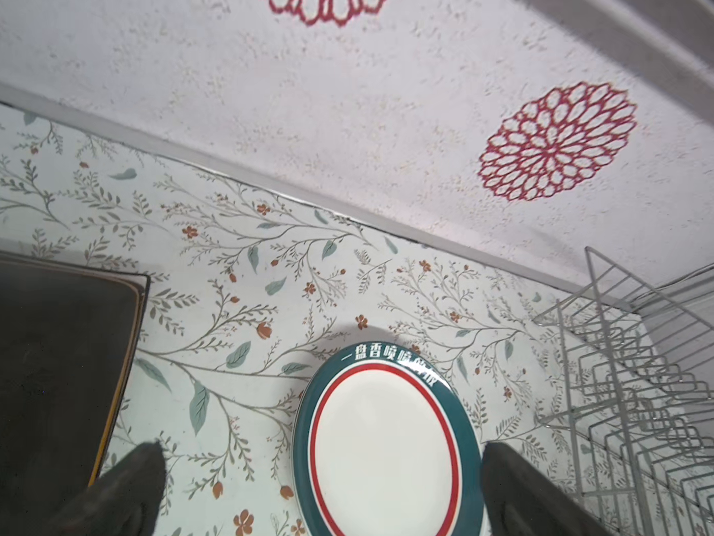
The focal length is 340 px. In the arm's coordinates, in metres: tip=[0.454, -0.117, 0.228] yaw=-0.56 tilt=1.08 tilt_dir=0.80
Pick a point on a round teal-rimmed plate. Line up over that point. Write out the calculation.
Round teal-rimmed plate: pixel (387, 450)
Going straight down, the gripper lands at: (213, 490)
Gap right in the image ≈ 0.164 m
Gap up in the image ≈ 0.032 m
Image right, in the arm's axes = (cos(yaw), sin(yaw)) = (cos(-0.56), sin(-0.56)) = (0.847, -0.531)
Image up, in the arm's axes = (-sin(yaw), cos(yaw)) = (0.531, 0.847)
Move = gap right * image right + gap up * image up = 0.164 * (0.847, -0.531) + 0.032 * (0.531, 0.847) = (0.156, -0.060) m
Goal = tip + move = (0.454, -0.117) + (0.156, -0.060) = (0.610, -0.177) m
Length of the move = sqrt(0.156^2 + (-0.060)^2) = 0.167 m
Already lined up (within 0.02 m)? 0.167 >= 0.02, so no
